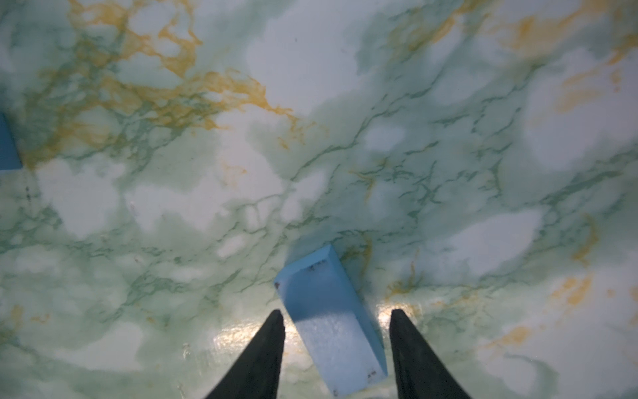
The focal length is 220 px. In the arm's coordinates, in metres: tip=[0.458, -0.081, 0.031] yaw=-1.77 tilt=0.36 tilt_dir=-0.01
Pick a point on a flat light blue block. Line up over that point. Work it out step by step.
Flat light blue block: at (321, 286)
Going straight down, the gripper lands at: (332, 322)
Offset right in the picture ≈ -0.005 m
Offset up in the picture ≈ 0.014 m
Picture right, in the arm's axes = (cos(yaw), sin(yaw)) = (cos(-1.77), sin(-1.77)) = (-0.198, -0.980)
Picture up, in the arm's axes = (-sin(yaw), cos(yaw)) = (0.980, -0.198)
Move = offset right · picture right + offset up · picture up = -0.005 · (-0.198, -0.980) + 0.014 · (0.980, -0.198) = (0.015, 0.002) m
New position = tip + move = (0.458, -0.081) + (0.015, 0.002) = (0.473, -0.079) m
Length of the move = √(0.015² + 0.002²) = 0.015 m
Lined up to begin with (within 0.02 m)? 0.015 < 0.02, so yes
